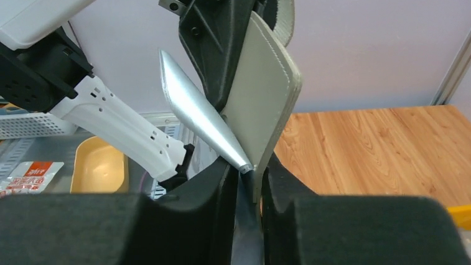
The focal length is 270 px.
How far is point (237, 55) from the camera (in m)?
0.148
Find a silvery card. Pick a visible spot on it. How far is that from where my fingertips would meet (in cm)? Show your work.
Where the fingertips would meet: at (250, 149), depth ≈ 14.9 cm
Silvery card: at (193, 109), depth ≈ 12.1 cm
Ahead = object depth − fingertip depth = 12.1 − 14.9 = -2.8 cm
Right of the fingertips ≈ -2.5 cm
Down from the fingertips ≈ -2.1 cm
Total distance = √(ahead² + right² + down²) = √((-2.8)² + (-2.5)² + (-2.1)²) = 4.3 cm
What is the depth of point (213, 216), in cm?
6.6
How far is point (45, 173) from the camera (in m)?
0.610
